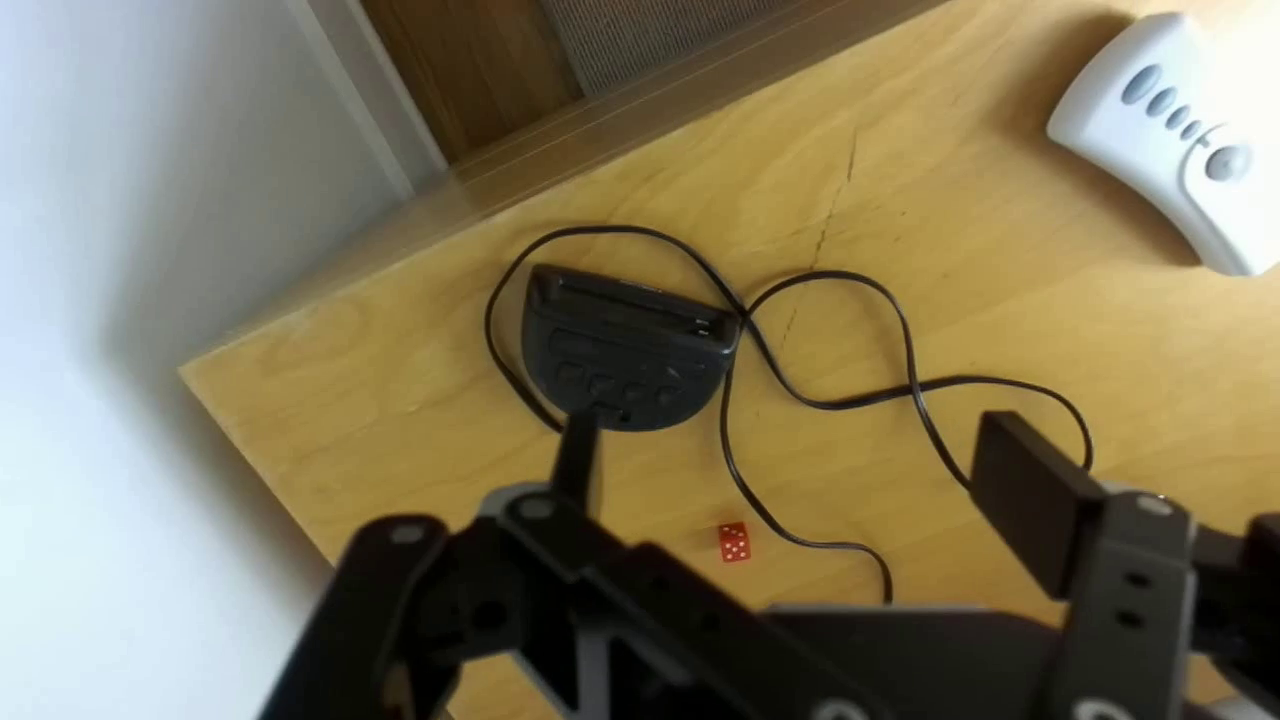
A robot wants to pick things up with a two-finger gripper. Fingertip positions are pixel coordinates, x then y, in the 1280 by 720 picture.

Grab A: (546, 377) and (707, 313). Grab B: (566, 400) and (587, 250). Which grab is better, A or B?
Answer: B

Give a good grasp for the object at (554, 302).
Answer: [[596, 421], [645, 259]]

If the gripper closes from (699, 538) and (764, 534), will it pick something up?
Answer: Yes

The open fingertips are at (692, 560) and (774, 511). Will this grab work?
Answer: Yes

